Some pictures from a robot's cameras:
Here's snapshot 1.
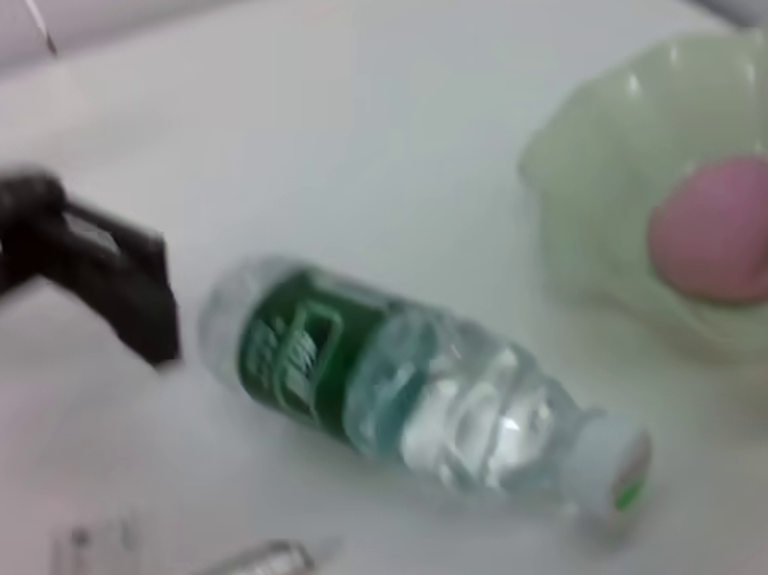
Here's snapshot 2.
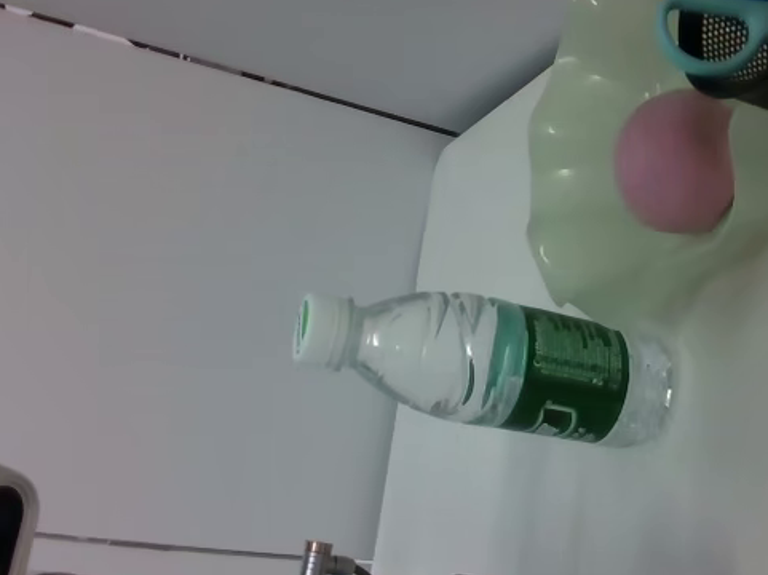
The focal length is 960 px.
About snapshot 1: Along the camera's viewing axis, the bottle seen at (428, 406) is 0.32 meters out.
